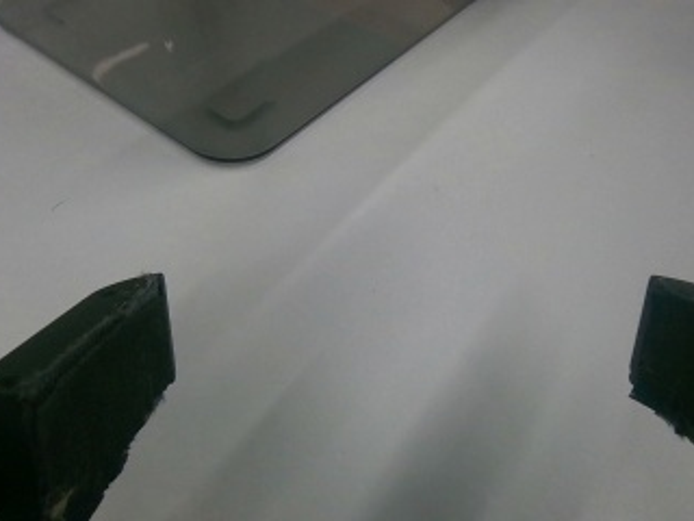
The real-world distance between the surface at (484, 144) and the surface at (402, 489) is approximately 13.7 cm.
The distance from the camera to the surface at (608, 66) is 23.3 cm.
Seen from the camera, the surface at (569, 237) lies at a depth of 16.9 cm.
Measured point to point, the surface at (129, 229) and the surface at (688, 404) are 15.7 cm apart.
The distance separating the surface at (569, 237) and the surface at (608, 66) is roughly 12.2 cm.
